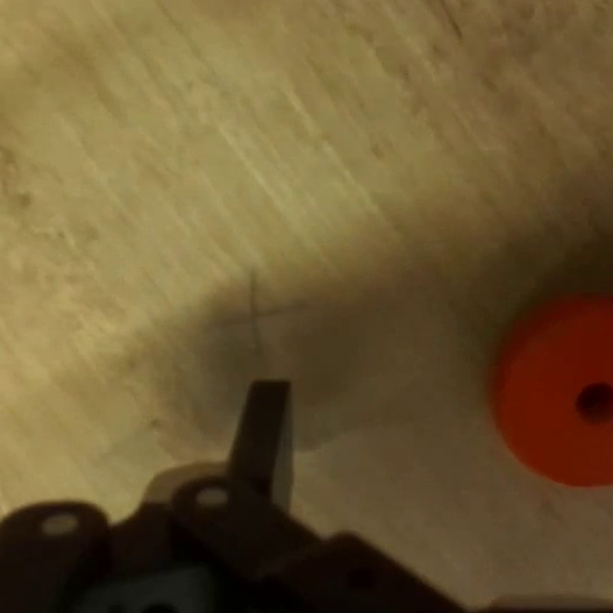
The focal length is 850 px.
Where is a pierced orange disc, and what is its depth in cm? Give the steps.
Pixel: (593, 375)
Endpoints: (592, 296), (592, 485)
Apparent span = 485 - 296 = 189 px
Actual span ≈ 3.6 cm
Distance from the camera = focal length * actual span / apparent span = 850 * 3.6 / 189 = 16.2 cm
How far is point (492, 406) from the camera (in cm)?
16.5
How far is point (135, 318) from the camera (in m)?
0.161
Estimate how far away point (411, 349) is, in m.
0.162
